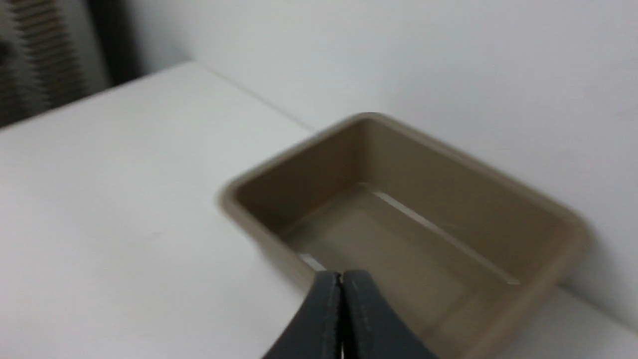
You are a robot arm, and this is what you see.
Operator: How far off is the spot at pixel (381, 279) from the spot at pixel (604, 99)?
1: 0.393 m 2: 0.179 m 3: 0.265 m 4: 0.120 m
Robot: 3
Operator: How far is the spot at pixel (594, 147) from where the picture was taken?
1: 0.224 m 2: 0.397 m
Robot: 2
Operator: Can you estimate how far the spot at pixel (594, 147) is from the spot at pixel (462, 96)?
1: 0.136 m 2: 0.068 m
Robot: 1
